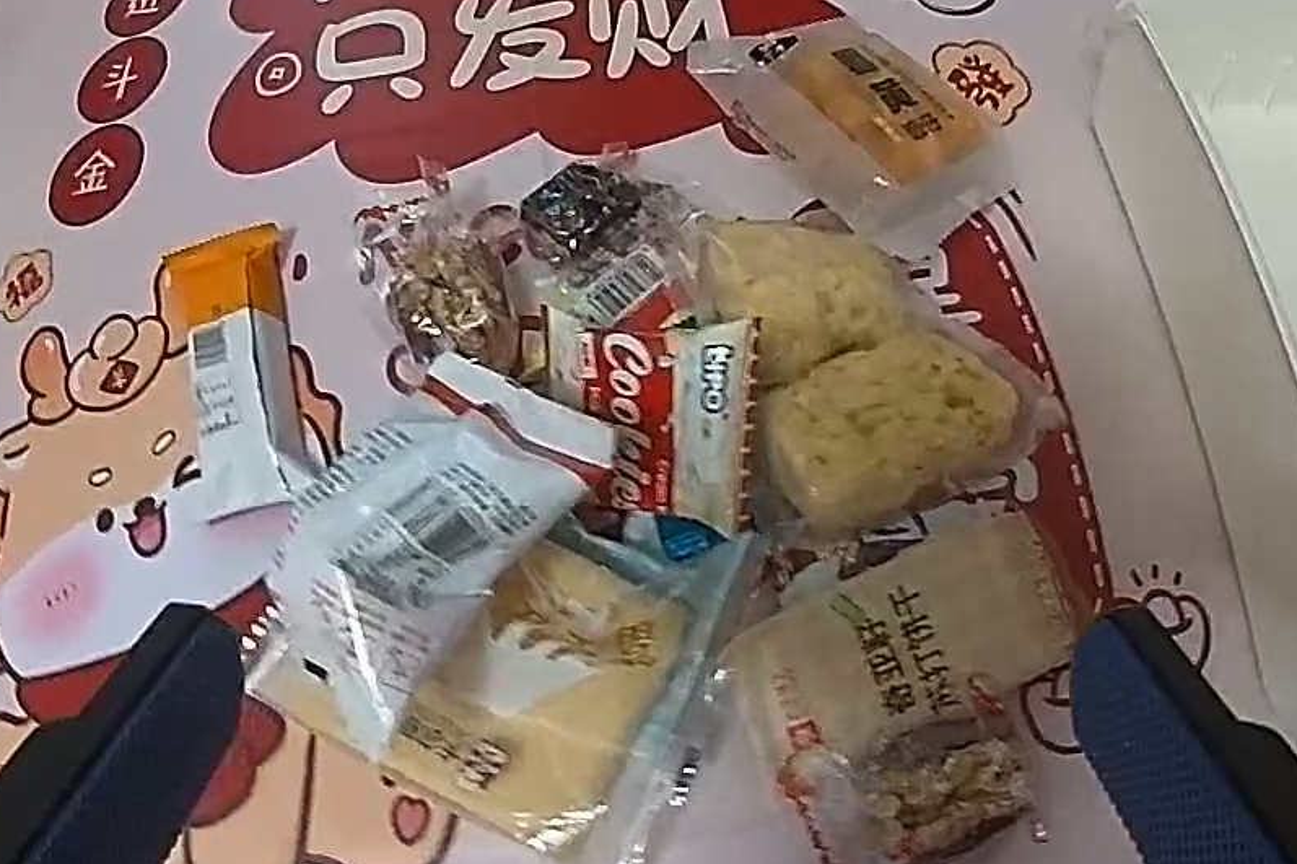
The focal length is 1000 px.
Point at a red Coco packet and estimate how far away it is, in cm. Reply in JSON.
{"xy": [674, 386], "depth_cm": 30.6}
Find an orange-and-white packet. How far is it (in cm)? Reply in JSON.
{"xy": [231, 277], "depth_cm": 38.3}
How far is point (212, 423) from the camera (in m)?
0.35
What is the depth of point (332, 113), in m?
0.45
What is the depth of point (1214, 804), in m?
0.07
